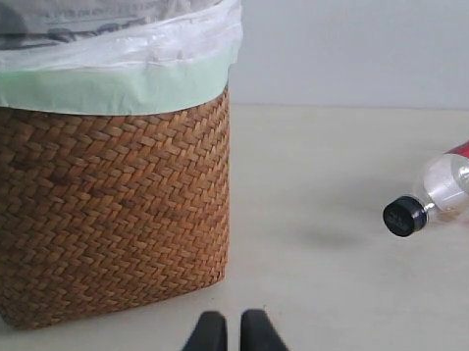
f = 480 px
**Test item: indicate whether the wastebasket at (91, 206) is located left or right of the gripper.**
Left

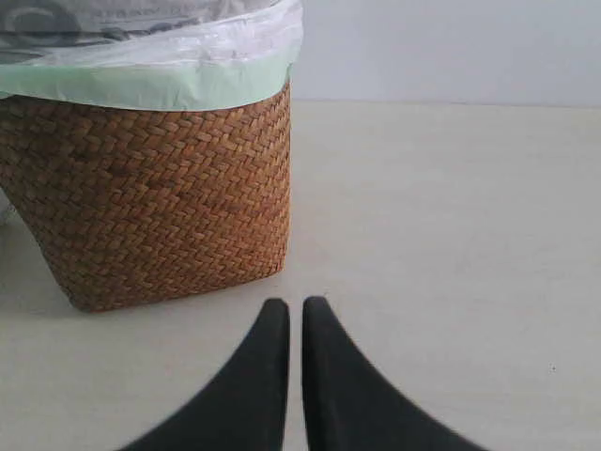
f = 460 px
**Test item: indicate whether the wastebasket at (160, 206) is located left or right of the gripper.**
Left

